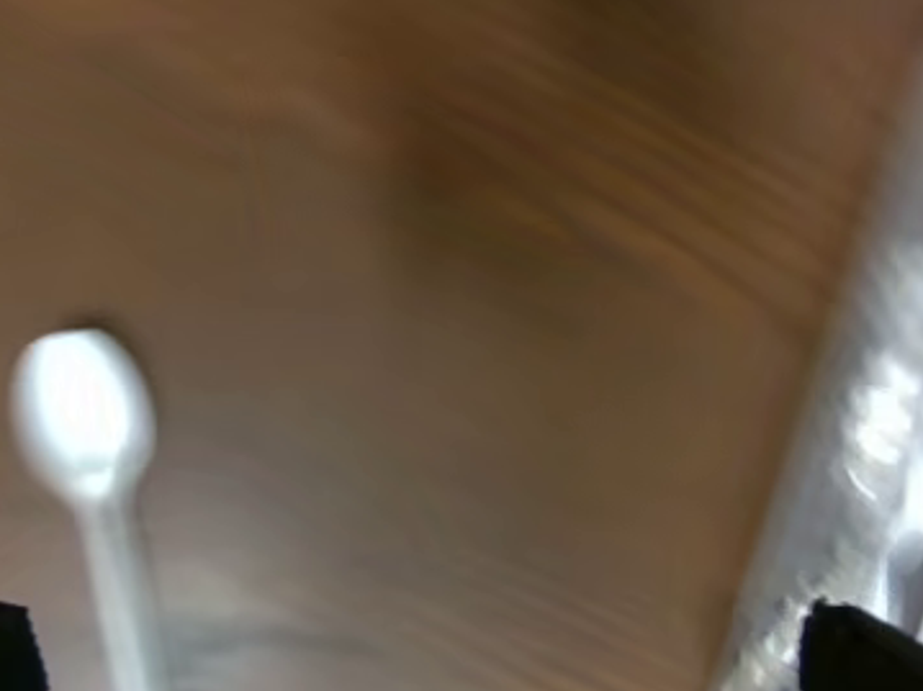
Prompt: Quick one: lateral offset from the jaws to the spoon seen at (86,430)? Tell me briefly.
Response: 131 mm left or so.

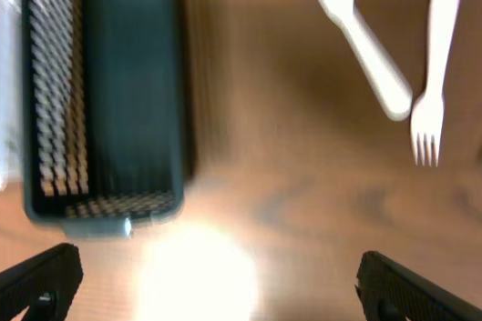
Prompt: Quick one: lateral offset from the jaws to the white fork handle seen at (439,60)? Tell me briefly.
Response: 201 mm right or so.

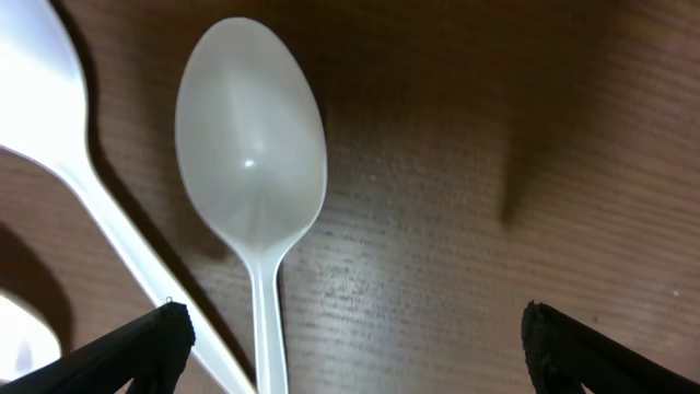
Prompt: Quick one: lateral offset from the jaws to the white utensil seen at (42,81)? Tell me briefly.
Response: 77 mm left or so.

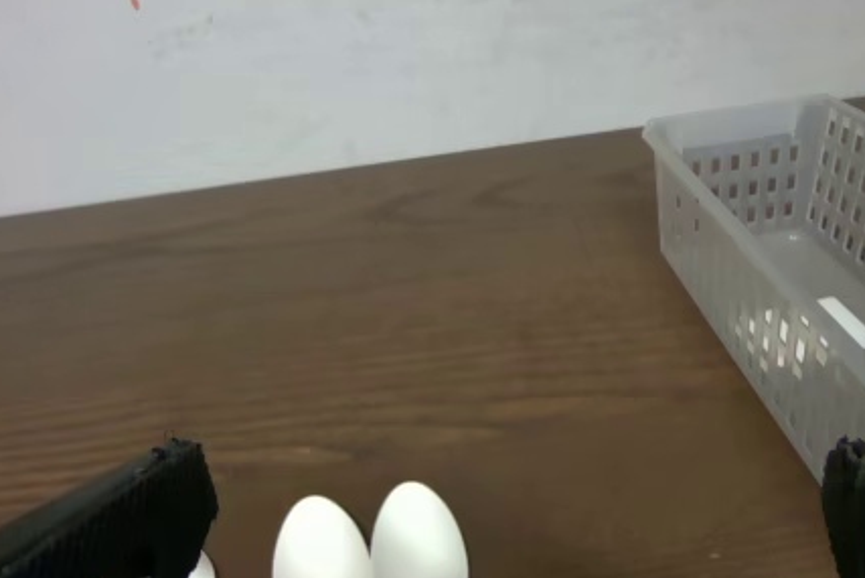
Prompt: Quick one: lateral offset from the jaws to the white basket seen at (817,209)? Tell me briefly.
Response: 197 mm right or so.

